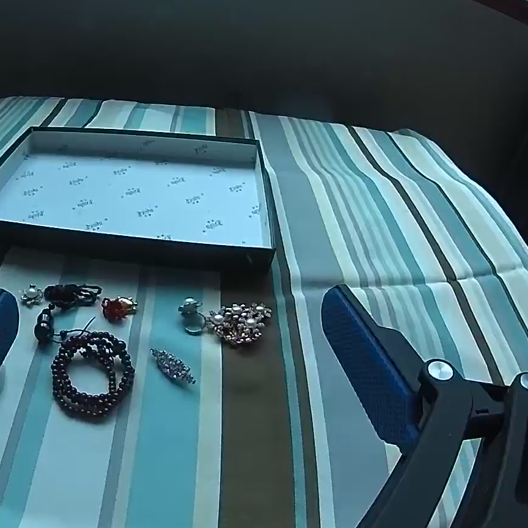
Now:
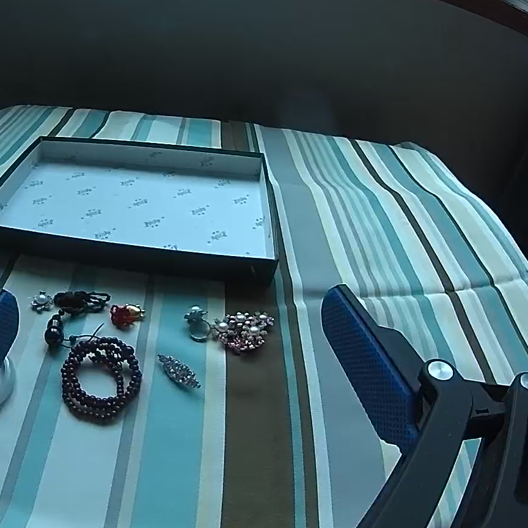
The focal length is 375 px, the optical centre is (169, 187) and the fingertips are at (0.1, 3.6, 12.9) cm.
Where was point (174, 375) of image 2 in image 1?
[168, 370]
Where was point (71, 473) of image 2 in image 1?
[63, 472]
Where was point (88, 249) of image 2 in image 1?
[80, 240]
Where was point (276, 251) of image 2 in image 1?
[273, 240]
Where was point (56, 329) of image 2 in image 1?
[46, 323]
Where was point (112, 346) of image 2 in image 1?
[103, 341]
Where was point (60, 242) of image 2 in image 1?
[51, 234]
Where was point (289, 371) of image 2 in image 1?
[288, 365]
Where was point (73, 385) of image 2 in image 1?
[63, 382]
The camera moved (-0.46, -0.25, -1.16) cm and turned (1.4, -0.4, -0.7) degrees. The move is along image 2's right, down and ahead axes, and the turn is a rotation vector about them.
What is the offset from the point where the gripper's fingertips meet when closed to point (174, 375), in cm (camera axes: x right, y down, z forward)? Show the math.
Match in image 1: (168, 370)
Lens distortion: too large to triangulate
Depth by eye ≈ 26.9 cm
Right of the camera ≈ 0.4 cm
Down from the camera ≈ 14.8 cm
From the fingertips = (right, down, depth) − fingertips = (0.4, 14.8, 26.9) − (0.1, 3.6, 12.9) = (0.3, 11.2, 14.0) cm
Between the fingers? no
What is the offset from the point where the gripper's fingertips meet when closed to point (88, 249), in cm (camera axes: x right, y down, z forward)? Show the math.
Match in image 1: (80, 240)
Lens distortion: small
Without the rotation = (80, 240) rotated by (-1.4, 0.4, 0.7) degrees = (82, 248)
Disparity in x = 82 − 88 = -6 px, too small to triangulate
Depth by eye ≈ 35.8 cm
Right of the camera ≈ -8.0 cm
Down from the camera ≈ 6.0 cm
From the fingertips = (right, down, depth) − fingertips = (-8.0, 6.0, 35.8) − (0.1, 3.6, 12.9) = (-8.1, 2.4, 22.9) cm
Between the fingers? no
